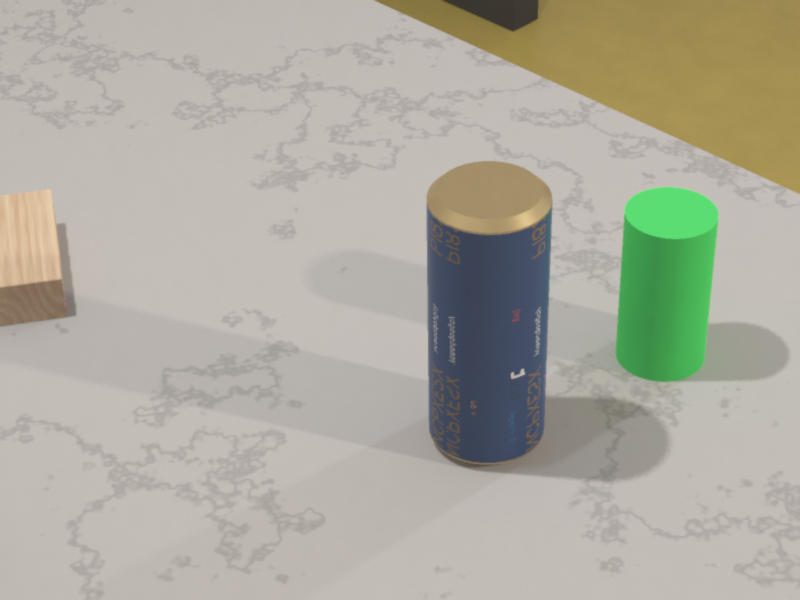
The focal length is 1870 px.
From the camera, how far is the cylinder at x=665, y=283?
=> Around 858 mm.
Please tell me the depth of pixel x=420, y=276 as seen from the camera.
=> Around 965 mm.
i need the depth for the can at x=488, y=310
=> Around 789 mm.
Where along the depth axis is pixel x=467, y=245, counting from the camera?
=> Around 771 mm.
